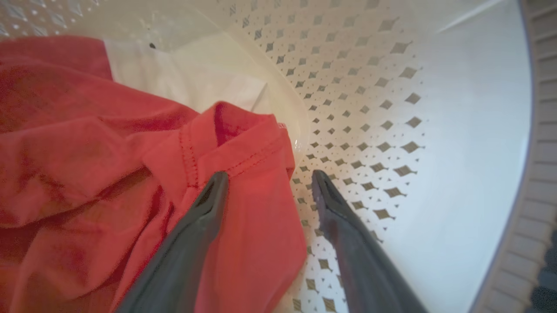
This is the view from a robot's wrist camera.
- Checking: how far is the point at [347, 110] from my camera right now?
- 0.139 m
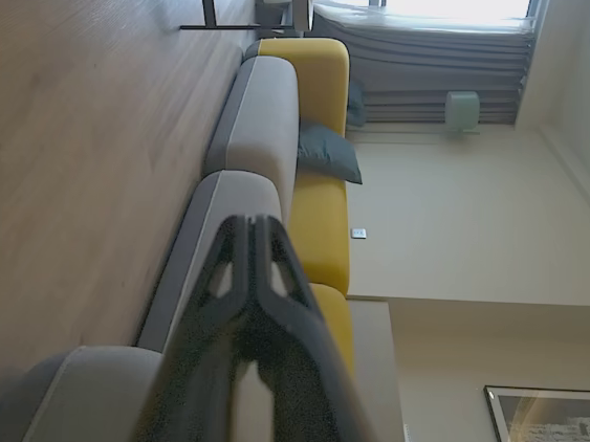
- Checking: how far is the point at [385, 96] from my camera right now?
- 3.903 m
